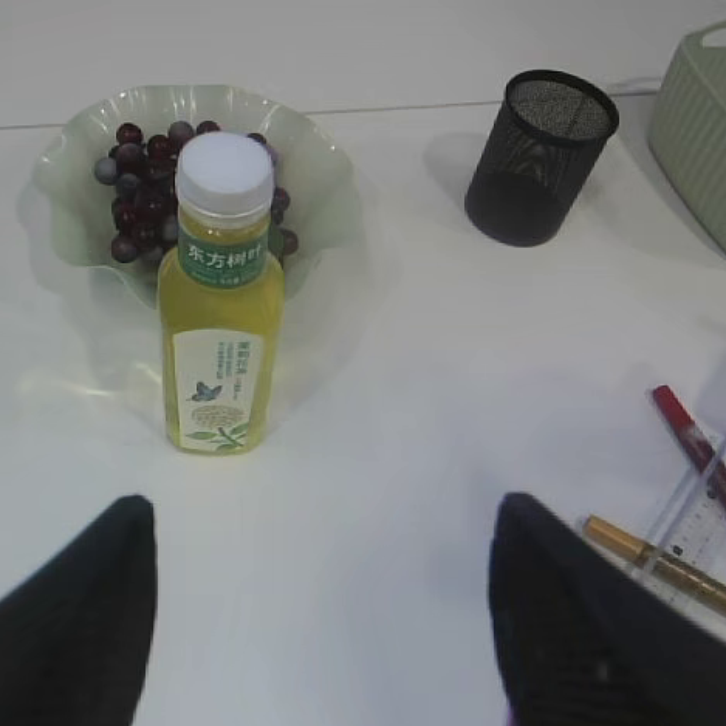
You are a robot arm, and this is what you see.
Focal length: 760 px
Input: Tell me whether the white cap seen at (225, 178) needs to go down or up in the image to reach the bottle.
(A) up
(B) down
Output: B
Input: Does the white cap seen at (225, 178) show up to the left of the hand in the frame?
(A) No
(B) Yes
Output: B
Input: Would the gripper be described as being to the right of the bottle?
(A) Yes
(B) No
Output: A
